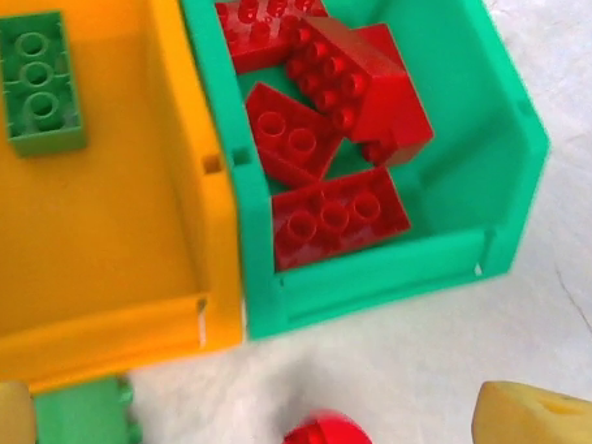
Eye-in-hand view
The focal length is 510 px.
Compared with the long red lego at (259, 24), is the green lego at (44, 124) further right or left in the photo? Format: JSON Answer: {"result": "left"}
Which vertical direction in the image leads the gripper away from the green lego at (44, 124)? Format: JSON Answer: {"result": "down"}
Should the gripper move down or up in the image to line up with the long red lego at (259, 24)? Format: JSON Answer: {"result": "up"}
